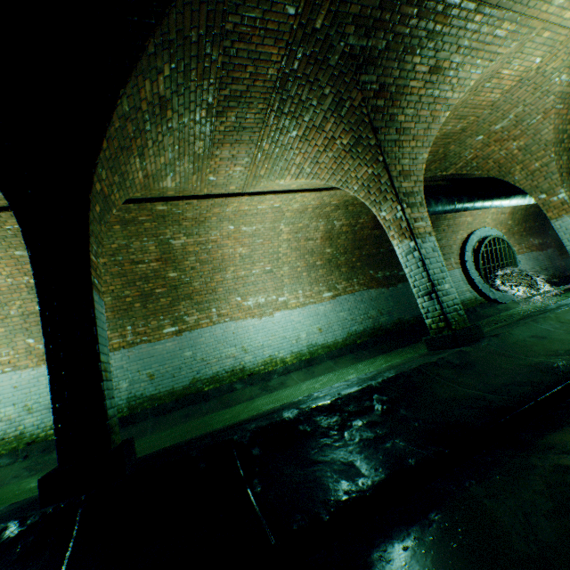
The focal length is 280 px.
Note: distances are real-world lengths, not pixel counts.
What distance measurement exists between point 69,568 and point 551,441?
3.42 m

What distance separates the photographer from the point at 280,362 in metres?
8.48

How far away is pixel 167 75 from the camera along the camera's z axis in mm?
3396

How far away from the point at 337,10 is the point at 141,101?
254 centimetres

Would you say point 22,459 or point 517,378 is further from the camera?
point 22,459

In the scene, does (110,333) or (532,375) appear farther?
(110,333)

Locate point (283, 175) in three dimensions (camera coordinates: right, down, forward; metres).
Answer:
(-0.03, -2.31, 6.00)

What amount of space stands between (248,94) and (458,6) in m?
3.03

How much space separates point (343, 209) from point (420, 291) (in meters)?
4.86

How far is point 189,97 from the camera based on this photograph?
12.8 ft

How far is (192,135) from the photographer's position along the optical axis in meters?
4.55

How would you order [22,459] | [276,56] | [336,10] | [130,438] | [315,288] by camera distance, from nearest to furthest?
[130,438] → [336,10] → [276,56] → [22,459] → [315,288]

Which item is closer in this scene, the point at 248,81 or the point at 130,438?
the point at 130,438

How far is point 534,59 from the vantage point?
5152 millimetres

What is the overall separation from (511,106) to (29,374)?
12.2 metres

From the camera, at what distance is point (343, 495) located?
192cm

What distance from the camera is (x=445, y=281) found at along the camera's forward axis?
15.3ft

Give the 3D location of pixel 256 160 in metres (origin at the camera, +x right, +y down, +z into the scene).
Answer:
(-0.57, -2.47, 5.66)

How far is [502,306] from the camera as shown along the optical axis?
11.7 metres

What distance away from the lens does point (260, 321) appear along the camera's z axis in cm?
862

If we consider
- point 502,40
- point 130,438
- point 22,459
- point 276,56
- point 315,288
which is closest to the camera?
point 130,438

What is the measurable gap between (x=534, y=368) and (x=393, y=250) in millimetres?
7968

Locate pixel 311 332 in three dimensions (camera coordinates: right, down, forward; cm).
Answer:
(83, 151, 905)
